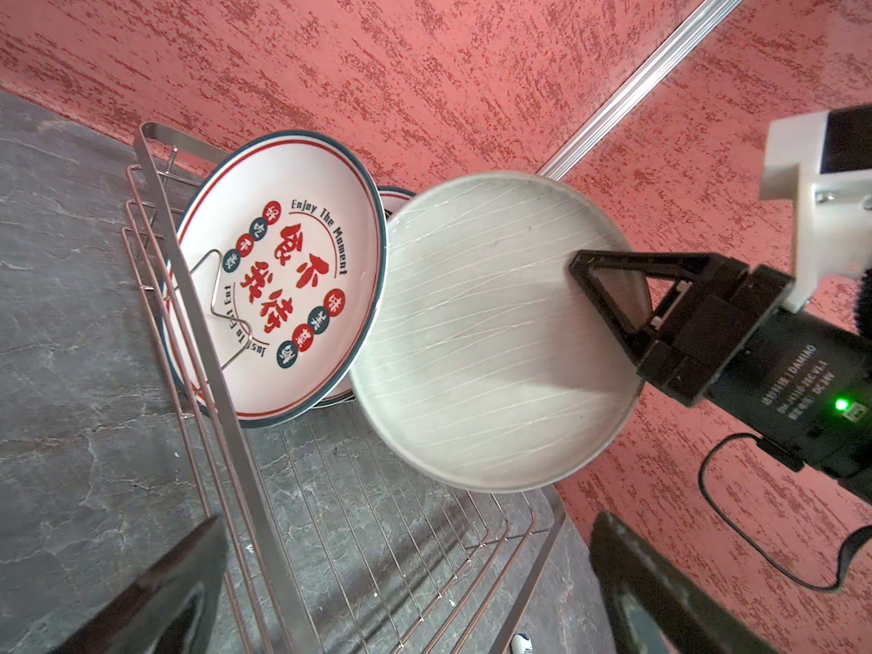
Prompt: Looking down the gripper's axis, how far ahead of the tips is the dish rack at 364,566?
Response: It's 13.1 cm.

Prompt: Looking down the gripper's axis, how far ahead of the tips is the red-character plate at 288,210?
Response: It's 22.8 cm.

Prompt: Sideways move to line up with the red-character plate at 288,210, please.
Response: About 8.9 cm left.

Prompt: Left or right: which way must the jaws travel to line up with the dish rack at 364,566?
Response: Left, no doubt.

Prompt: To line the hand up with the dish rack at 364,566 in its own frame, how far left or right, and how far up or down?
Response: Shift 3.5 cm left and 22.1 cm down.

